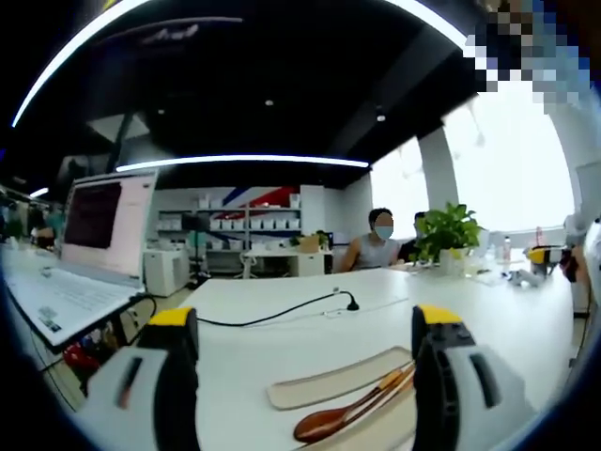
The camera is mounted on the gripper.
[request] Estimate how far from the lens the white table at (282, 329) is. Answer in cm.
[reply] 41.7 cm
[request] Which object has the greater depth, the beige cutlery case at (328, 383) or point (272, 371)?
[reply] Point (272, 371)
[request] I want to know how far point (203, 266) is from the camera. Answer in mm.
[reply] 4092 mm
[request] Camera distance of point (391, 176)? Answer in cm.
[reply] 368.9 cm
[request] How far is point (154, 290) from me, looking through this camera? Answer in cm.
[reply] 227.0 cm
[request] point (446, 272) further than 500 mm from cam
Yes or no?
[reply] Yes
